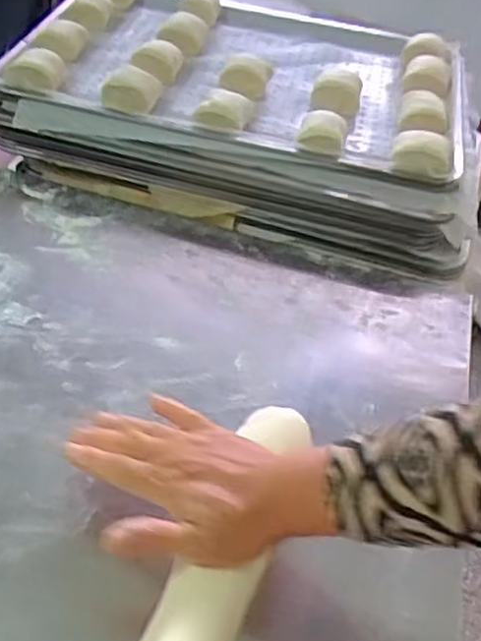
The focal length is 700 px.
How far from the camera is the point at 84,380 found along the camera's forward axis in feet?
2.024

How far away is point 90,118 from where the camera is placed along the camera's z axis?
82.4 cm

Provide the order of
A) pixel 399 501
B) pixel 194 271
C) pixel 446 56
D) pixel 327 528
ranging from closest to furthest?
pixel 399 501, pixel 327 528, pixel 194 271, pixel 446 56

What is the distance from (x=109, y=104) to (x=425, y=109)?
38.8cm

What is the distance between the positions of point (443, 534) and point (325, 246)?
484mm

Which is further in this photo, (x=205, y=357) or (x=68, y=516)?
(x=205, y=357)

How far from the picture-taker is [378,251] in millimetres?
829

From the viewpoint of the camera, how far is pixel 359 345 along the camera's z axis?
0.702m

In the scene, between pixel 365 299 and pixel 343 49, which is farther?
pixel 343 49

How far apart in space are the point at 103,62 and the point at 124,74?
12.2 cm

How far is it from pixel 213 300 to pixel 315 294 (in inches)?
4.58

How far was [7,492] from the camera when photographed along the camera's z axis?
531 millimetres

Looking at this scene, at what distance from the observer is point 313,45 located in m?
1.038

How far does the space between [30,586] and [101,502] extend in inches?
3.12

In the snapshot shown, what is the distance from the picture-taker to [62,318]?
2.180ft

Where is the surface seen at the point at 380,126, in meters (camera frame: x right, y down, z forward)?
(0.178, -0.249, 0.899)

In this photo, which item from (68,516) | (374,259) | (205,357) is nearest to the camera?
(68,516)

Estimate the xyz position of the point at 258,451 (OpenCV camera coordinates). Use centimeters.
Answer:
(1.2, 9.3, 50.1)

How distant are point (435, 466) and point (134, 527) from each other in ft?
0.613

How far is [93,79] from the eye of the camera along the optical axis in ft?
2.981

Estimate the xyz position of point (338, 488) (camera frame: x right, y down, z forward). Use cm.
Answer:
(5.8, 10.0, 42.3)

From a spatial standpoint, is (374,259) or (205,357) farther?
(374,259)

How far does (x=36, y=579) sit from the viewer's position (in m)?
0.484
